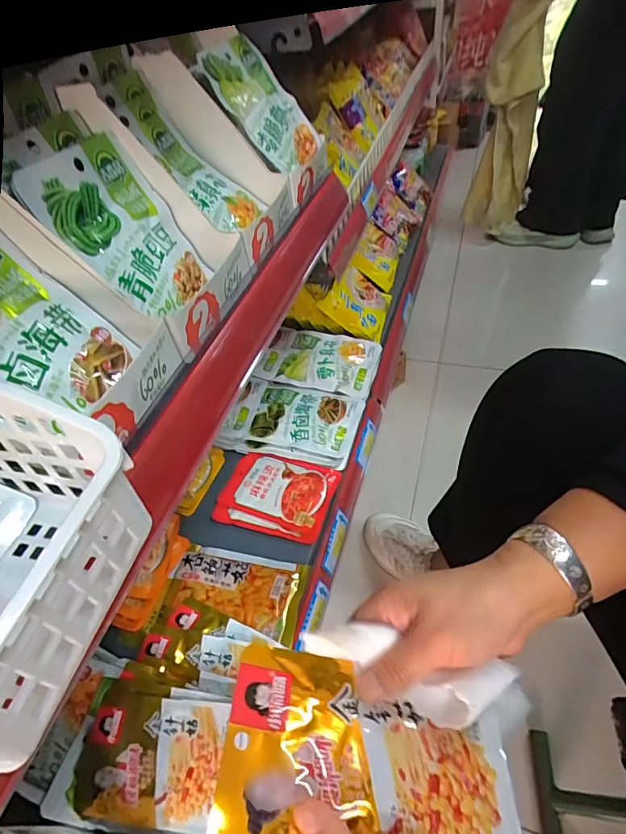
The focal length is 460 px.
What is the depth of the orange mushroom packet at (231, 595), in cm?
58.0
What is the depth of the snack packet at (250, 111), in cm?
45.0
